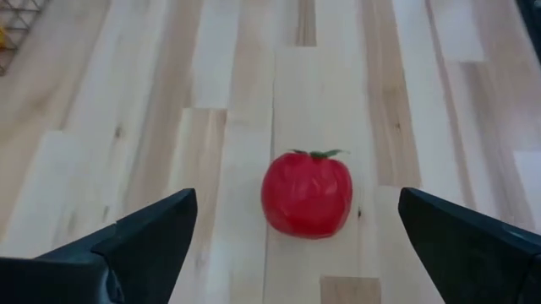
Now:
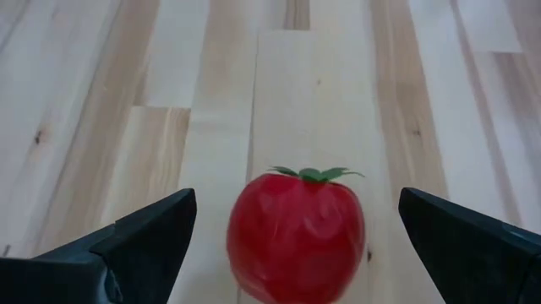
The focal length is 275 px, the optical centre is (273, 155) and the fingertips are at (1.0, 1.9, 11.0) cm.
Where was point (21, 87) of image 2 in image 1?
[101, 96]
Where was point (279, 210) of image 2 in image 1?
[296, 175]
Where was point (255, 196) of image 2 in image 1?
[280, 166]
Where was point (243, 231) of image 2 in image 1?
[272, 188]
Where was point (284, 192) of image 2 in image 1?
[298, 164]
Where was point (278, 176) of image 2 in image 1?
[294, 154]
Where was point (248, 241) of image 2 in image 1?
[276, 194]
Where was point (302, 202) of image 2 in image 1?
[311, 170]
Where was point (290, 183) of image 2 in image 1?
[302, 159]
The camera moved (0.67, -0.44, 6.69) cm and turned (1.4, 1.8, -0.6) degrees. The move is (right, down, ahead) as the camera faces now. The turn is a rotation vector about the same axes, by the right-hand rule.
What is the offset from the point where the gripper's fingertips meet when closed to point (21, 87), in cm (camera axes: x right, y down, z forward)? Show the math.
In image 1: (101, 96)
Lens distortion: small
Corrected for the turn = (101, 96) rotated by (-1.4, -1.8, 0.6) degrees = (90, 100)
Parallax in x = 90 - 21 = 69 px
Pixels from centre = 90 - 273 = -183 px
Depth = (focal length * move right - pixels from centre * move ahead) / parallax = (275 * 0.67 - (-183) * 6.69) / 69 = (184.25 - (-1224.27)) / 69 = 1408.52 / 69 = 20.4 cm
Right of the camera ~ -18.9 cm
Down from the camera ~ -5.1 cm
Offset = (right, down, depth) - fingertips = (-18.9, -5.1, 20.4) - (1.0, 1.9, 11.0) = (-19.9, -7.0, 9.4) cm
Between the fingers? no
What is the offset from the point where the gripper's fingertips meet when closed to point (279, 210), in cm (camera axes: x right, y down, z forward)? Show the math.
In image 1: (296, 175)
Lens distortion: small
Corrected for the turn = (296, 175) rotated by (-1.4, -1.8, 0.6) degrees = (287, 182)
Parallax in y = 182 - 210 = -28 px
Pixels from centre = 182 - 155 = 27 px
Depth = (focal length * move down - pixels from centre * move ahead) / parallax = (275 * (-0.44) - 27 * 6.69) / (-28) = (-121 - 180.63) / (-28) = -301.63 / (-28) = 10.8 cm
Right of the camera = (x - centre x) * depth / focal length = (279 - 273) * 10.8 / 275 = 0.2 cm
Down from the camera = (y - centre y) * depth / focal length = (210 - 155) * 10.8 / 275 = 2.2 cm
Offset = (right, down, depth) - fingertips = (0.2, 2.2, 10.8) - (1.0, 1.9, 11.0) = (-0.8, 0.3, -0.2) cm
Between the fingers? yes
